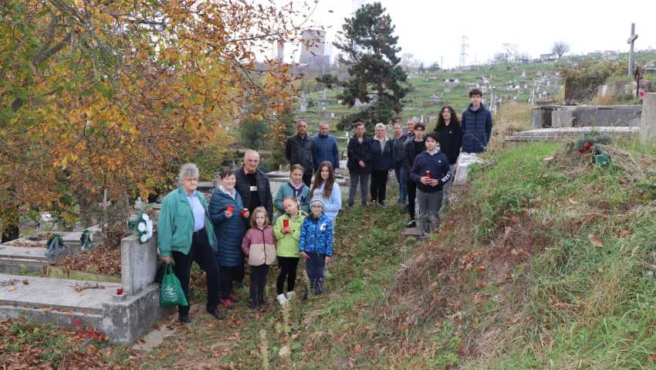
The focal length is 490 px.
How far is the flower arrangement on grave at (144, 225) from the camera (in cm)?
571.5
